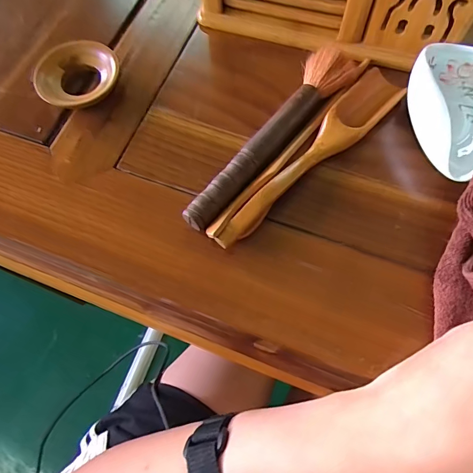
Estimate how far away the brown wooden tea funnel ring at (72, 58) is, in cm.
27.2
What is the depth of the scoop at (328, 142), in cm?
23.9
